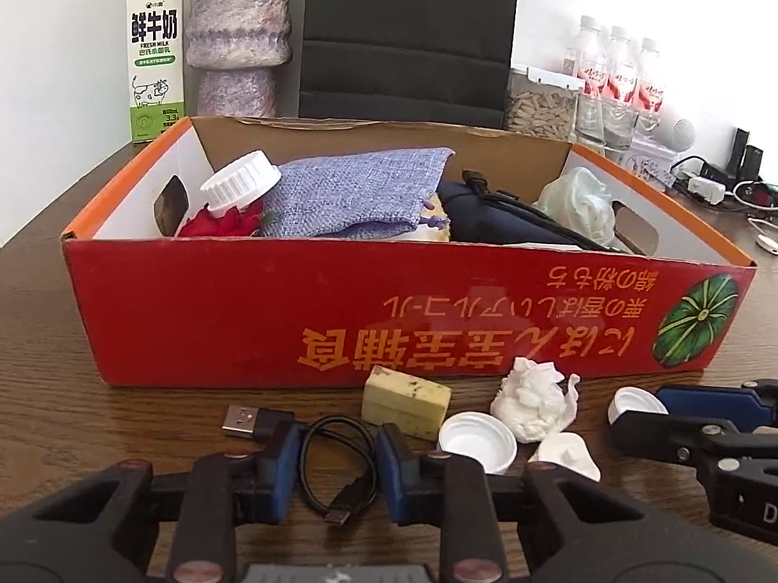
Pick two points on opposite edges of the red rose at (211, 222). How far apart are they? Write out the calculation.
Real size: about 3.9 cm
Edge pixels: (182, 226), (260, 216)
Apparent size = sqrt((260 - 182)^2 + (226 - 216)^2) = 79 px
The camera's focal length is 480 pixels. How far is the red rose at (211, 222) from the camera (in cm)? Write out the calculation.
Depth = focal length * real size / apparent size = 480 * 3.9 / 79 = 23.7 cm
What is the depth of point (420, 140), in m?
0.36
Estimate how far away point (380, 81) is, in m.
0.52
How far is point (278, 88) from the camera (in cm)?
57.1
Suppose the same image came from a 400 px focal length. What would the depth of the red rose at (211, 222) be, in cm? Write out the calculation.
Depth = focal length * real size / apparent size = 400 * 3.9 / 79 = 19.7 cm
